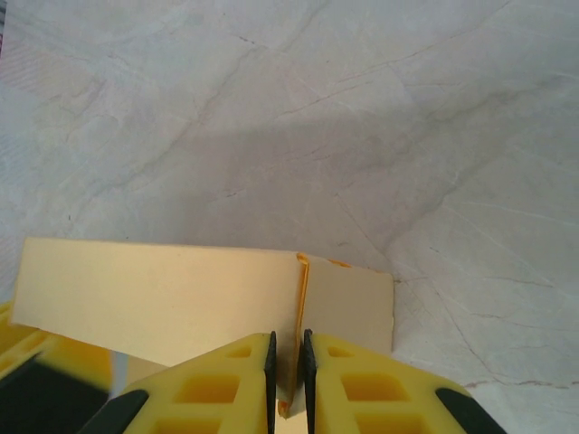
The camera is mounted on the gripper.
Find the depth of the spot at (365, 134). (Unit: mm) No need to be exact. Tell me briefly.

196 mm or so.

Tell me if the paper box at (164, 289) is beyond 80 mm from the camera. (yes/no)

Yes

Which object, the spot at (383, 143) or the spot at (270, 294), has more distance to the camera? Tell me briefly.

The spot at (383, 143), I'd say.

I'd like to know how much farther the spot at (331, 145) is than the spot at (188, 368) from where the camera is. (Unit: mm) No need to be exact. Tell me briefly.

Approximately 137 mm.

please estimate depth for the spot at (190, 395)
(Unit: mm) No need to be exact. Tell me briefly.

The camera is 69 mm from the spot at (190, 395).

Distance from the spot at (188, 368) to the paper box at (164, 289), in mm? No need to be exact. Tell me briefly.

52 mm

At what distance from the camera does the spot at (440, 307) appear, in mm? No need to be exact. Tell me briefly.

Depth: 165 mm.

